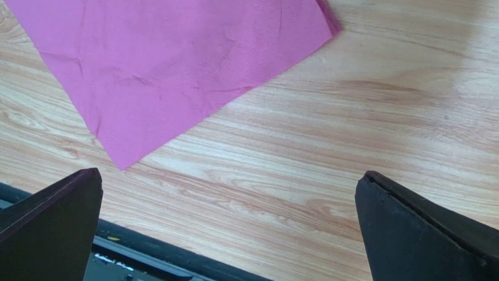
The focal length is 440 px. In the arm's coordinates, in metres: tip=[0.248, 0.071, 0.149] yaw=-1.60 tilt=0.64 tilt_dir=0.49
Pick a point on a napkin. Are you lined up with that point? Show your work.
Napkin: at (150, 19)
Where the gripper would land if lowered vertically: (306, 88)
Error right in the picture ≈ -0.105 m
Error up in the picture ≈ 0.039 m
Picture right, in the arm's axes = (cos(yaw), sin(yaw)) = (cos(-1.60), sin(-1.60)) = (-0.029, -1.000)
Picture up, in the arm's axes = (-sin(yaw), cos(yaw)) = (1.000, -0.029)
Move = error right × picture right + error up × picture up = -0.105 × (-0.029, -1.000) + 0.039 × (1.000, -0.029) = (0.042, 0.104) m
New position = tip + move = (0.248, 0.071) + (0.042, 0.104) = (0.290, 0.175) m
Length of the move = √(0.042² + 0.104²) = 0.112 m
Lined up (within 0.02 m)? 0.112 ≥ 0.02, so no
